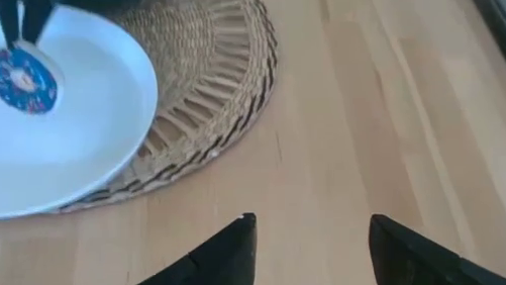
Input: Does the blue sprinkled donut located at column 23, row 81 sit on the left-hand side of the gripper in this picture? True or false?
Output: true
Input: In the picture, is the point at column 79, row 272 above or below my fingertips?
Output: below
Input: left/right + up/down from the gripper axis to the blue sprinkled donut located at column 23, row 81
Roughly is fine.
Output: left: 0.18 m and up: 0.04 m
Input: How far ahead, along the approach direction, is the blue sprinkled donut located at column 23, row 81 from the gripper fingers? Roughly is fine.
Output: 0.13 m
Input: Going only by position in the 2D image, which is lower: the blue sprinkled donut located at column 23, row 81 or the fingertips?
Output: the fingertips
